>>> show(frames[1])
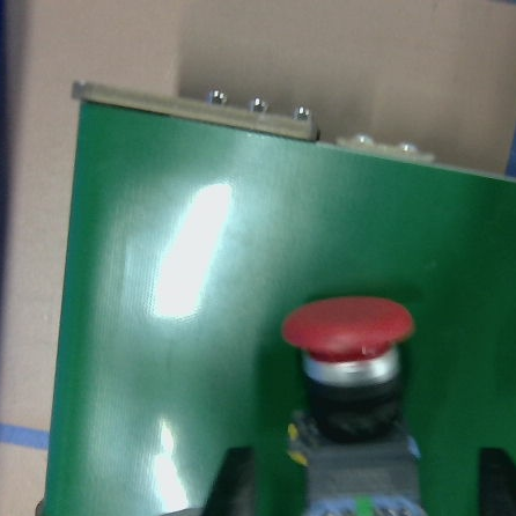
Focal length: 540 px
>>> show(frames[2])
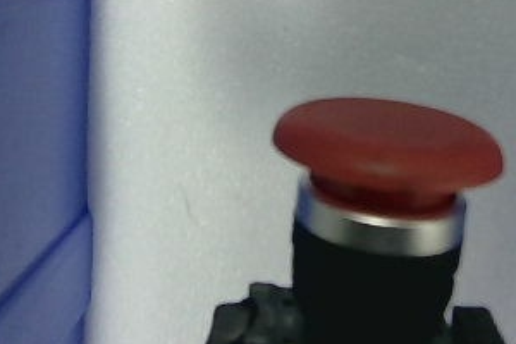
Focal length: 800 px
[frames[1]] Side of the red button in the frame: right.
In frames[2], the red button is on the right.
